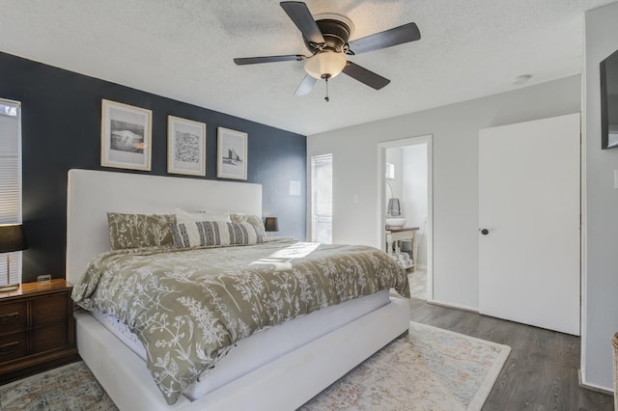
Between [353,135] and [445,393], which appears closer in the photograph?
[445,393]

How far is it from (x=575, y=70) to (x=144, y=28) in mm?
3851

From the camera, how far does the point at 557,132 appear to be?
2922 millimetres

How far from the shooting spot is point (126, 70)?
9.41ft

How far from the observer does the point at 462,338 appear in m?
2.75

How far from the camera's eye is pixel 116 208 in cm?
299

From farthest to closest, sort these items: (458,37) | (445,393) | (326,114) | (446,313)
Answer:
1. (326,114)
2. (446,313)
3. (458,37)
4. (445,393)

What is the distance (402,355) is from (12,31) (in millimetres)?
3892

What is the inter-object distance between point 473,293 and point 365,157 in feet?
7.71

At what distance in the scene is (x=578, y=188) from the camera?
283 cm

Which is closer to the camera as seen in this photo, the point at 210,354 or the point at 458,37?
the point at 210,354

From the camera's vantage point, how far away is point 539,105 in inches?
126

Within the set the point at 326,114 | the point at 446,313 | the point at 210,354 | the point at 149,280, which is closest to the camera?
the point at 210,354

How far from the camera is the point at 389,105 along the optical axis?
3842mm

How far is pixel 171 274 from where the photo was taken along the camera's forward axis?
1630 mm

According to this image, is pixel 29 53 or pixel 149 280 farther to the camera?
pixel 29 53

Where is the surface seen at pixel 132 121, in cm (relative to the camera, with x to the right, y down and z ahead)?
(-192, -92, 326)

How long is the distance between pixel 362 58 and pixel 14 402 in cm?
352

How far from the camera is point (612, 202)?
1.93m

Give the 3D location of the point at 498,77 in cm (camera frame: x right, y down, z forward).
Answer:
(192, -130, 303)

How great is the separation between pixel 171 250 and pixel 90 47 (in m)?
1.81

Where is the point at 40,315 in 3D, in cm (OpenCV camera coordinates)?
(-203, 83, 226)

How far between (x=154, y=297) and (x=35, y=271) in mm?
2017
